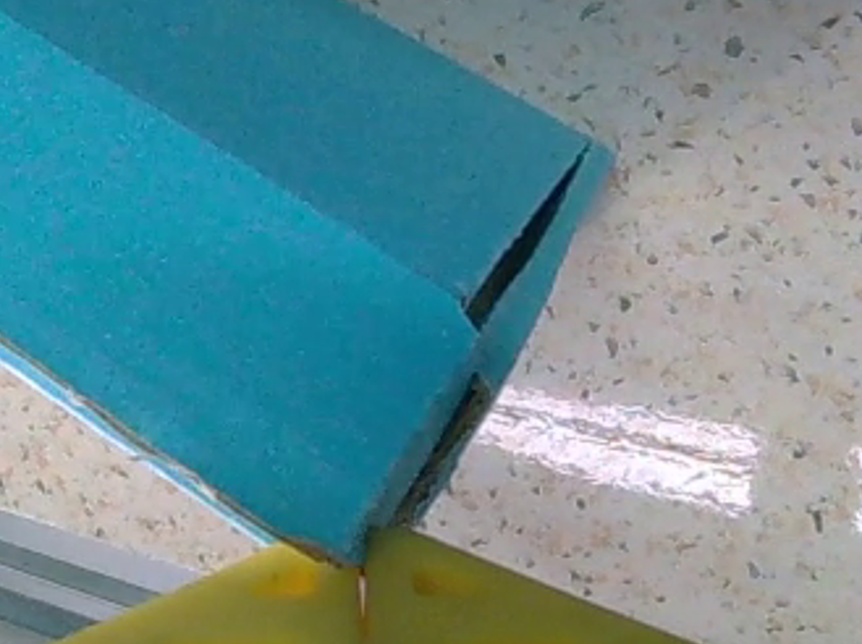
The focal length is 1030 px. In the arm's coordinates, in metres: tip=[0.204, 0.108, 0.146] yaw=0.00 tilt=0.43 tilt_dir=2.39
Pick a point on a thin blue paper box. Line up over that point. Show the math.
Thin blue paper box: pixel (237, 218)
Spot straight below the gripper: (563, 256)
Error right in the image ~ -0.016 m
Error up in the image ~ 0.031 m
Image right, in the arm's axes = (cos(yaw), sin(yaw)) = (cos(0.00), sin(0.00)) = (1.000, 0.000)
Image up, in the arm's axes = (-sin(yaw), cos(yaw)) = (0.000, 1.000)
Move = error right * image right + error up * image up = -0.016 * (1.000, 0.000) + 0.031 * (0.000, 1.000) = (-0.016, 0.031) m
Target = tip + move = (0.204, 0.108) + (-0.016, 0.031) = (0.188, 0.139) m
Distance to move = sqrt((-0.016)**2 + 0.031**2) = 0.035 m
Already lined up (within 0.02 m)? 0.035 >= 0.02, so no
